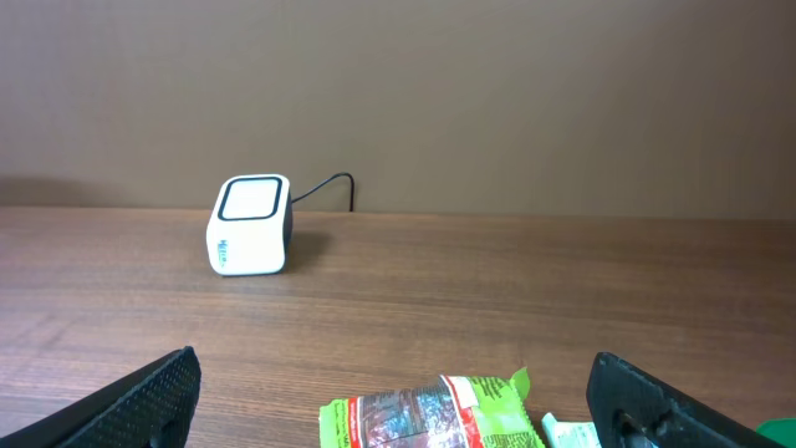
<question>For a straight-on approach to the green packet seen at (463, 412), what lateral and vertical repositioning does the gripper need first?
(a) 0.041 m left, 0.131 m down
(b) 0.041 m left, 0.131 m up
(c) 0.041 m right, 0.131 m down
(d) 0.041 m right, 0.131 m up</question>
<answer>c</answer>
<question>What forward distance along the approach axis separates the fingertips from the green packet seen at (463, 412)?
(a) 0.100 m
(b) 0.049 m</question>
<answer>a</answer>
